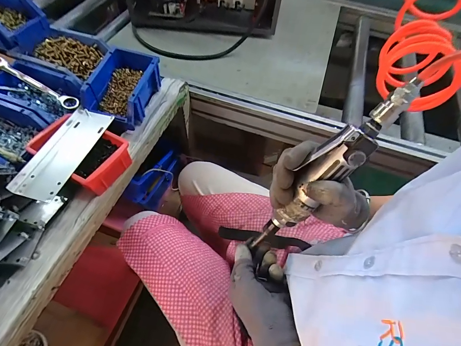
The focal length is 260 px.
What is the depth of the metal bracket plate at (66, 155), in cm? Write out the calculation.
Edges: (100, 113), (24, 197)
True span ~ 18.4 cm
Span in the image = sqrt((100 - 24)**2 + (197 - 113)**2) = 113 px
Depth = focal length * true span / span in the image = 260 * 18.4 / 113 = 42.3 cm
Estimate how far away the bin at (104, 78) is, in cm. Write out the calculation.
Edges: (155, 56), (120, 125)
True span ~ 15.8 cm
Span in the image = sqrt((155 - 120)**2 + (125 - 56)**2) = 77 px
Depth = focal length * true span / span in the image = 260 * 15.8 / 77 = 53.4 cm
